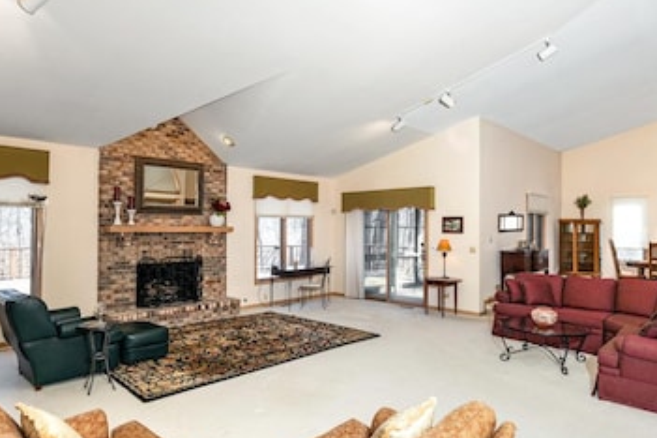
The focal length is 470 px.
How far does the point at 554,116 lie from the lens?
820cm

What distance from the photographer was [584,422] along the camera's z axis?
353cm

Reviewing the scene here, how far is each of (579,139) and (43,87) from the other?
954cm

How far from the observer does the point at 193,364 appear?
16.0 ft

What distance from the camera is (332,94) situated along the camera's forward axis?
5.80 meters

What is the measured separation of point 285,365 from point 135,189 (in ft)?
11.9

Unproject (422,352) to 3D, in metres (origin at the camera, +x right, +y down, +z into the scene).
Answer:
(1.09, 1.55, 5.42)

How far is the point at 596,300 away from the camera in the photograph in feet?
19.2

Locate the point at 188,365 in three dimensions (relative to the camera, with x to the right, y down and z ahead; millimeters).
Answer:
(-1429, 1504, 4793)

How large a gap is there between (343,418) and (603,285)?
4.07 m

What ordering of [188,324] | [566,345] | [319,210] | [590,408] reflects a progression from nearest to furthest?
1. [590,408]
2. [566,345]
3. [188,324]
4. [319,210]

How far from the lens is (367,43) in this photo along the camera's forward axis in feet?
15.5

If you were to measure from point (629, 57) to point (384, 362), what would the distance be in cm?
496

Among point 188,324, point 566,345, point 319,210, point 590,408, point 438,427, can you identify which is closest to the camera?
point 438,427

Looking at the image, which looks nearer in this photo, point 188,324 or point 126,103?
point 126,103

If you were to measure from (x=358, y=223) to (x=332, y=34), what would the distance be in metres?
5.27

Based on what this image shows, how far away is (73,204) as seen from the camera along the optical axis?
623cm

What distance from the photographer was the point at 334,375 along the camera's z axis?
4.59 m

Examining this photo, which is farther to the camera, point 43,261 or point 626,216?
point 626,216

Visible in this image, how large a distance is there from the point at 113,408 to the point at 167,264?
11.6 ft

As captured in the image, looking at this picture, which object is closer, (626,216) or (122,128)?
(122,128)

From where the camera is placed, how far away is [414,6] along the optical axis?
4.16 m

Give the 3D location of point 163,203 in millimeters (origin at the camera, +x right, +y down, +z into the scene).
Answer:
(-2490, -233, 7165)
